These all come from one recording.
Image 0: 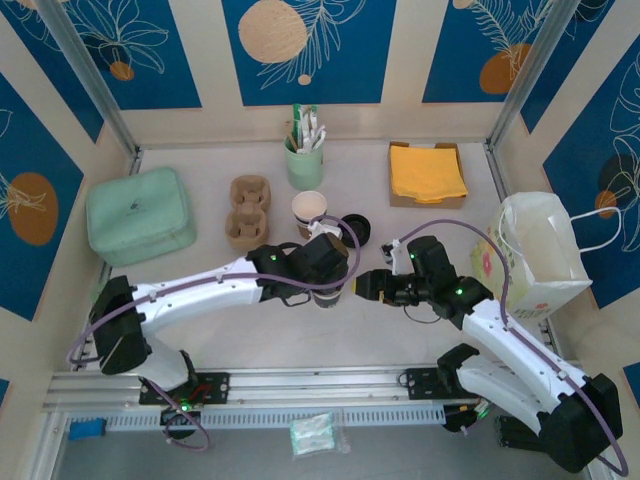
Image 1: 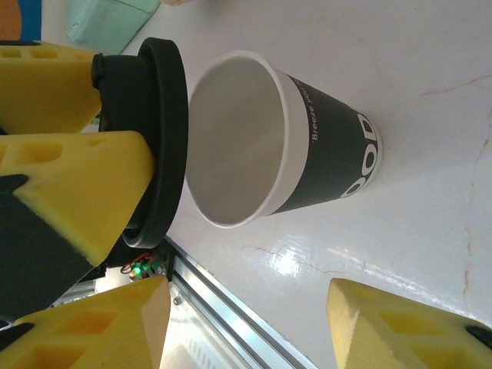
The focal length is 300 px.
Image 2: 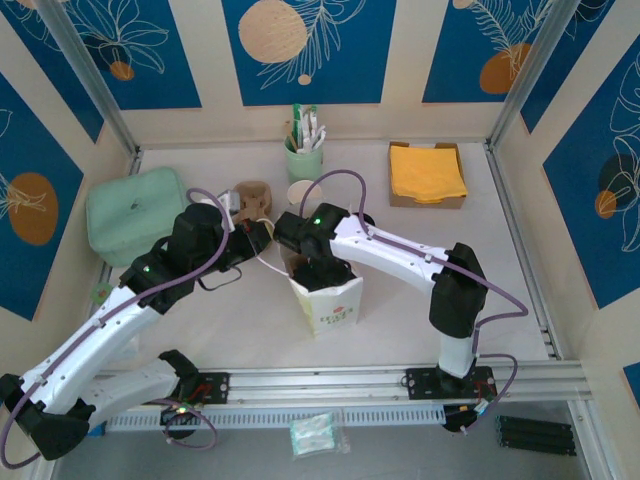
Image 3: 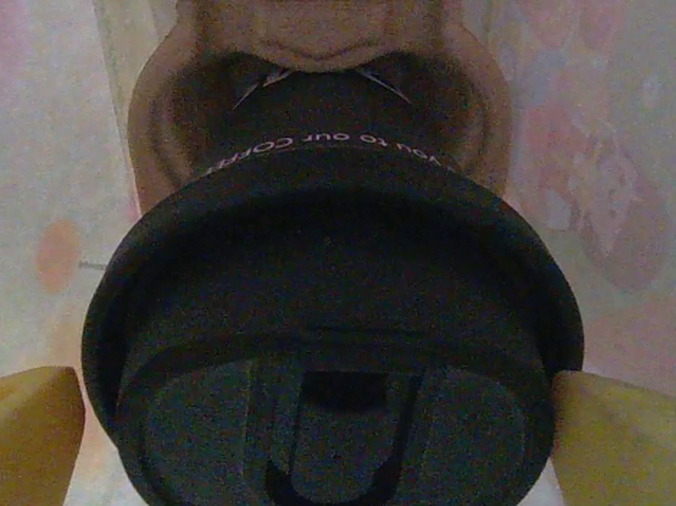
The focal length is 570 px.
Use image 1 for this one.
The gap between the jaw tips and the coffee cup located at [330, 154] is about 85mm.
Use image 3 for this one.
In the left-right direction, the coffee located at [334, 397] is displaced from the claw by 2mm to the right.
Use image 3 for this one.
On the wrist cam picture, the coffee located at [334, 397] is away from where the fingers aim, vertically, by 14mm up.
